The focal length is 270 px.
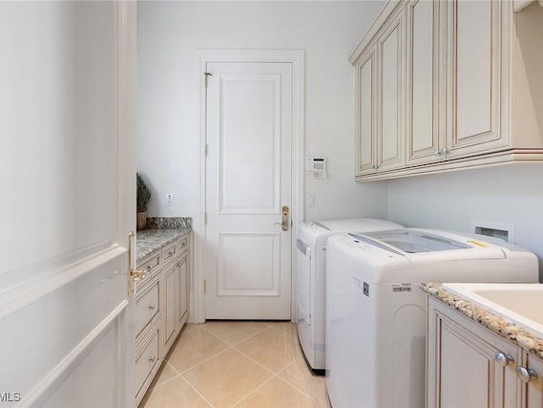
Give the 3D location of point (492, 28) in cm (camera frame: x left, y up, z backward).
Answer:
(-82, 65, -105)

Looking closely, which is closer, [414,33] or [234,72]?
[414,33]

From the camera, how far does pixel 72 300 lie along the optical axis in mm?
495

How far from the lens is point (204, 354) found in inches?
78.9

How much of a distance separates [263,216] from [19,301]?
220cm

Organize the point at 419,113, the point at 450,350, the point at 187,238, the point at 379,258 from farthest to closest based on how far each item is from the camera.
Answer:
the point at 187,238
the point at 419,113
the point at 379,258
the point at 450,350

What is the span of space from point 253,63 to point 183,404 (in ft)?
8.64

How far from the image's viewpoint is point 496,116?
1.05m

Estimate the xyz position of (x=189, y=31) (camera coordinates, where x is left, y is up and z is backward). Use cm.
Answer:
(76, 158, -248)

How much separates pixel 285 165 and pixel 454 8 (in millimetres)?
1552

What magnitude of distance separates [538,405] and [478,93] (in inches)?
41.2

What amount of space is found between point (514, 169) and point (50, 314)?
5.72 ft

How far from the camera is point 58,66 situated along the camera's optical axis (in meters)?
0.47

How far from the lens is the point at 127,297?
0.77 metres

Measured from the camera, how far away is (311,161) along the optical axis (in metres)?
2.54

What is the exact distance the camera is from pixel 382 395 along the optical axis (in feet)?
3.49

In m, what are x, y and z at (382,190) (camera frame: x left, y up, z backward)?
(-1.02, 0.12, -2.60)

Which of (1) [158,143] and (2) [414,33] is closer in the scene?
(2) [414,33]

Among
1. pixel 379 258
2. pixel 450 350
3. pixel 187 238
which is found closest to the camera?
pixel 450 350

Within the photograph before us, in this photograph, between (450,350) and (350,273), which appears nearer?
(450,350)

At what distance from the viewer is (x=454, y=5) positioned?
1261mm

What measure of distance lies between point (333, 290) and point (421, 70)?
129 cm

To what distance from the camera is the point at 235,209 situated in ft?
8.33
